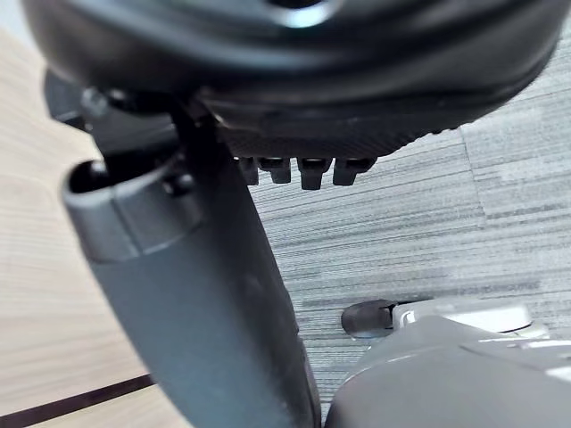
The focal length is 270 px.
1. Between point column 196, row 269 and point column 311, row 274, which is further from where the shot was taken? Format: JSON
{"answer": "point column 311, row 274"}
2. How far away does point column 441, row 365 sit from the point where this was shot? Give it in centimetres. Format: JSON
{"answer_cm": 12.2}
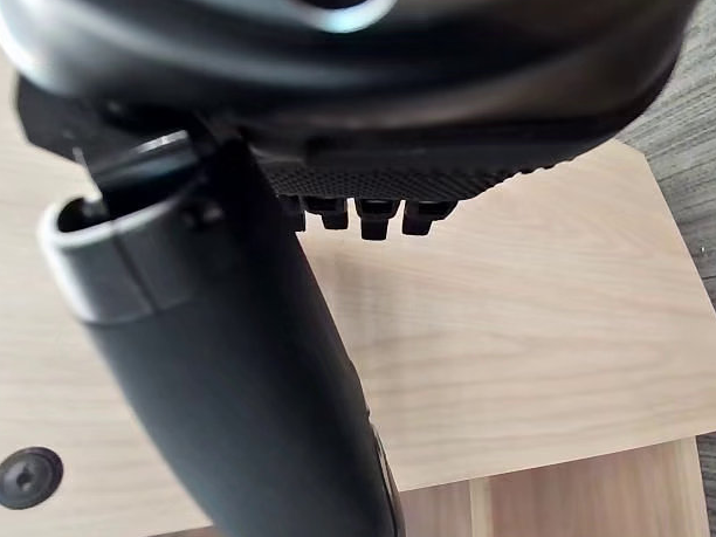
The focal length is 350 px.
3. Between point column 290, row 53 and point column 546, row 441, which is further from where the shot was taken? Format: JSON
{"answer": "point column 546, row 441"}
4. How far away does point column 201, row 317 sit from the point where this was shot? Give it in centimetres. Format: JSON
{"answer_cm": 5.0}
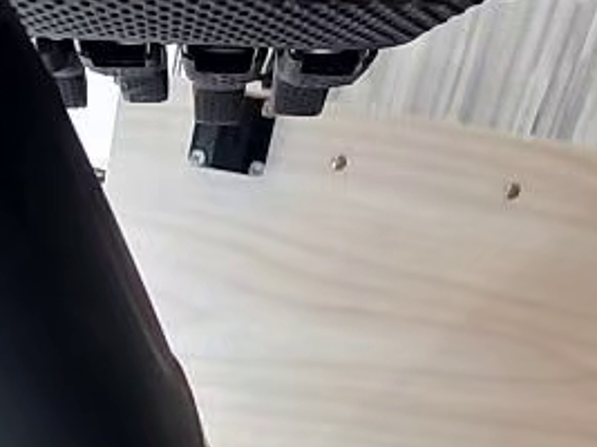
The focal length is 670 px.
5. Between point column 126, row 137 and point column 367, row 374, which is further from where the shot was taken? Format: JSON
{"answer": "point column 367, row 374"}
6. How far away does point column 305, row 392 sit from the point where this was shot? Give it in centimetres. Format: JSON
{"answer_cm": 38.3}
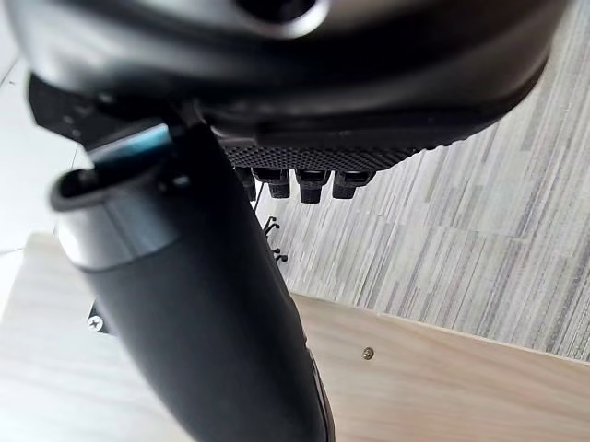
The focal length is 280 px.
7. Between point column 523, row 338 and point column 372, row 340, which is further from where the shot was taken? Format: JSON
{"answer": "point column 523, row 338"}
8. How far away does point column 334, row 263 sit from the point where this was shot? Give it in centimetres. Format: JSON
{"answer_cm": 169.9}
